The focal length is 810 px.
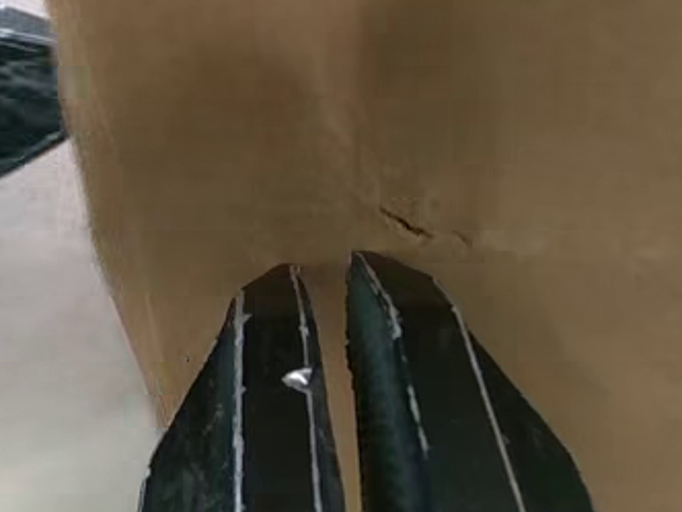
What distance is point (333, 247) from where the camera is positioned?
98 millimetres

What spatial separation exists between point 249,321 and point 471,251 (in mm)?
32

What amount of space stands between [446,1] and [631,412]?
58 millimetres

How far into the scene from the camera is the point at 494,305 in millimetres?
102

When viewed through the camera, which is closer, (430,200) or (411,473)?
(411,473)

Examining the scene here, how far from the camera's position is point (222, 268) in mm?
100

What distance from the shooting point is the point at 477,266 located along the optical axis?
98mm

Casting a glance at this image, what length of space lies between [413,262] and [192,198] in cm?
2.7

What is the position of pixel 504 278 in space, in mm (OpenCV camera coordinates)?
(19, 2, 99)

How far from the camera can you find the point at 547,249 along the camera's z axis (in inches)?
3.80

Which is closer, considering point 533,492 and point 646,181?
point 533,492

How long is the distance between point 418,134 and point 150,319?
42 mm

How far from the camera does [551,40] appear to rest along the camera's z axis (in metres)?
0.08

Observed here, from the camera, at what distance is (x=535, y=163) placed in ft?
0.30

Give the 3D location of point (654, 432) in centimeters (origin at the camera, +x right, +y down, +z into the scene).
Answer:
(3.9, 2.2, 10.9)

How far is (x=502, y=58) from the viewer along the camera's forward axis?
84 mm

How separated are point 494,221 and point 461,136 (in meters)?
0.01

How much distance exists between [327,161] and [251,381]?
0.03 meters

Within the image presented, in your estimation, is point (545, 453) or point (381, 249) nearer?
point (545, 453)

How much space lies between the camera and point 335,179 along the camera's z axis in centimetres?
9.3

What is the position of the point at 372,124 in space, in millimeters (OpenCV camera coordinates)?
(3, -14, 89)
